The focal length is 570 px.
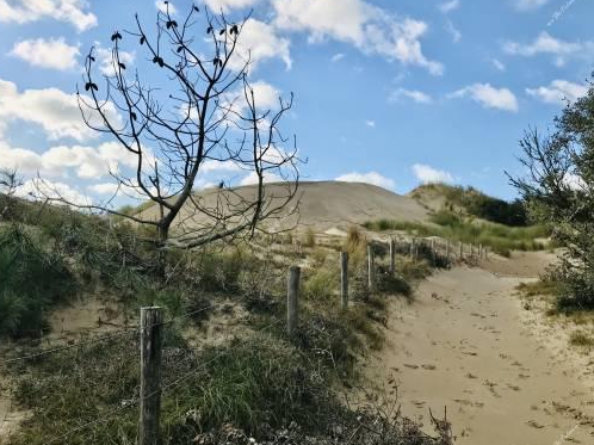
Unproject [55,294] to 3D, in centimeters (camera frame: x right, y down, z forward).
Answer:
(-343, 102, 808)

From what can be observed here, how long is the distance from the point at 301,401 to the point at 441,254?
709 inches

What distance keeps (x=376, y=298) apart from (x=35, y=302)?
7.00 metres

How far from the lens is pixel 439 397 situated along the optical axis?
304 inches

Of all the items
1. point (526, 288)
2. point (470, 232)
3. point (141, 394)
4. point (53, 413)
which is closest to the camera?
point (141, 394)

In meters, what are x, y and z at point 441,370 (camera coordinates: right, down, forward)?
(2.33, 2.38, 9.03)

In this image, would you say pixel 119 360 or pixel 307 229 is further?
pixel 307 229

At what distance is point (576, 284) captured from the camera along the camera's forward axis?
1313 cm

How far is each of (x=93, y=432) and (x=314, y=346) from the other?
3.67m

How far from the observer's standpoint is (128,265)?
930cm

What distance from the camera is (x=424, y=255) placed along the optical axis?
824 inches

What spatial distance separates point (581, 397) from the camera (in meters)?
7.90

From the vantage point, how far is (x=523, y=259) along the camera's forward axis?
31.6 m

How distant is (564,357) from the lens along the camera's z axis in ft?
32.2

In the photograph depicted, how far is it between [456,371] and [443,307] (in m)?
5.22

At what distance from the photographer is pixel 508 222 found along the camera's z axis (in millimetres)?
41658

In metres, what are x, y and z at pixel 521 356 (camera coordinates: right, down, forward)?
(4.09, 2.43, 10.20)

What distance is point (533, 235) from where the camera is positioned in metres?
36.4

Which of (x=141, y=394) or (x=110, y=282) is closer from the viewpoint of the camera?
(x=141, y=394)

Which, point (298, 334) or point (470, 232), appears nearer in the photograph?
point (298, 334)

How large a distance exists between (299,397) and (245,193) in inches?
726

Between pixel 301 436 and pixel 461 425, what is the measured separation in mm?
2653

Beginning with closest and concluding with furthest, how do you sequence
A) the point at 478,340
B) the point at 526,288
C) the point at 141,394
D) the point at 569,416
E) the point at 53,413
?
the point at 141,394
the point at 53,413
the point at 569,416
the point at 478,340
the point at 526,288
